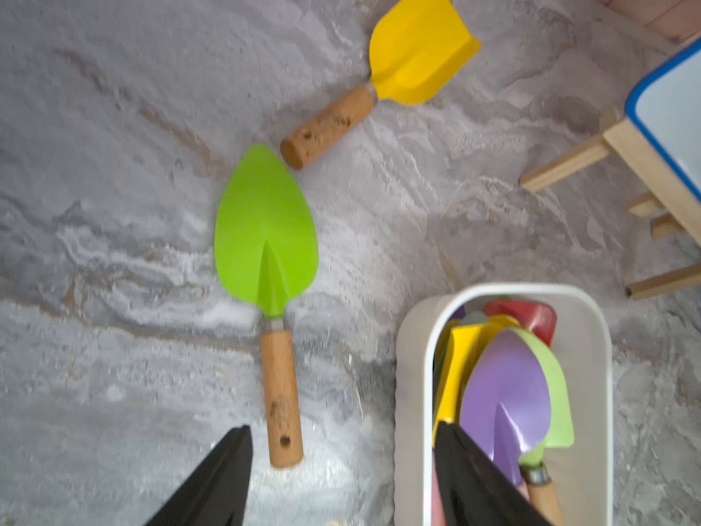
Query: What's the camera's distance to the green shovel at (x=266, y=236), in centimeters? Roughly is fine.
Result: The green shovel at (x=266, y=236) sits about 20 cm away.
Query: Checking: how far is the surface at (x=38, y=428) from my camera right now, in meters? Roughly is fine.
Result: It's roughly 0.17 m from the lens.
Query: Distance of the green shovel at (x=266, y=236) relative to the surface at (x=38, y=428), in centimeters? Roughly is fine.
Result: Around 17 cm, point to point.
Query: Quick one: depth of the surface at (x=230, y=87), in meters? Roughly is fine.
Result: It's roughly 0.21 m from the lens.
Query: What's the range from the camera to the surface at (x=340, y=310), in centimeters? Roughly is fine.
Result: It's roughly 23 cm from the lens.
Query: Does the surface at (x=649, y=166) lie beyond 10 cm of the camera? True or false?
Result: True
